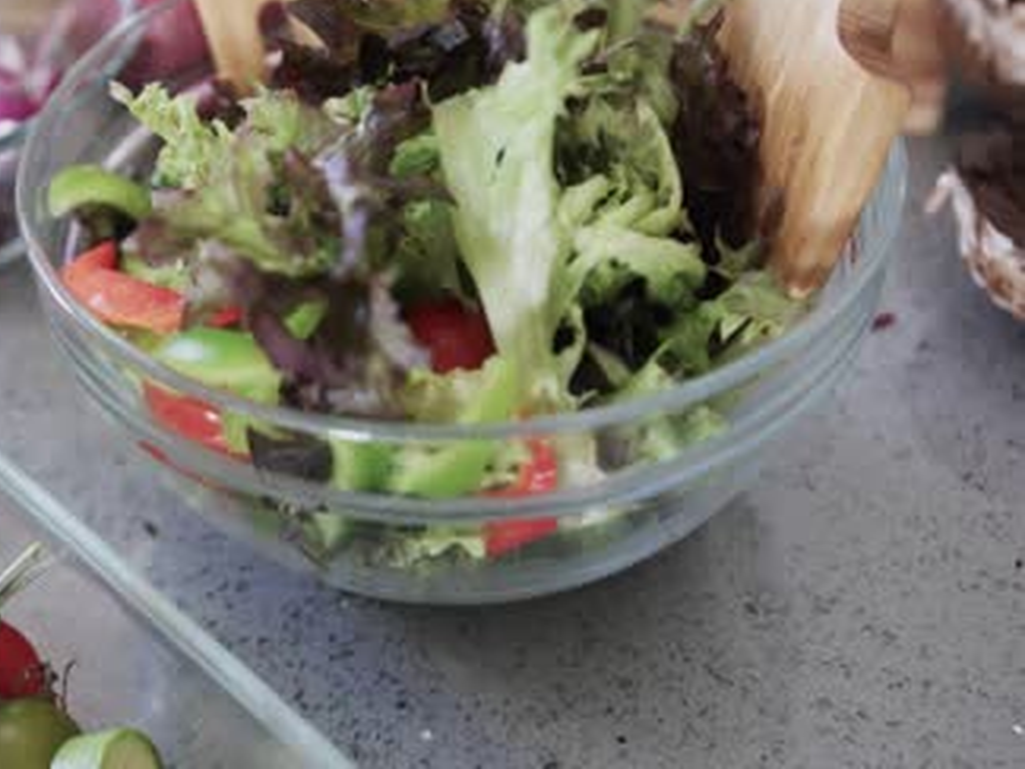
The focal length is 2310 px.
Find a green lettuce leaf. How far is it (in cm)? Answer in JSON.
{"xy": [517, 200], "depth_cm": 57.6}
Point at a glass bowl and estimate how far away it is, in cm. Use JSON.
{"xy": [444, 526], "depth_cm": 58.1}
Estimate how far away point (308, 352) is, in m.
0.56
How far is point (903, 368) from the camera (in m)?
0.71
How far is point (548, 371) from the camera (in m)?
0.57
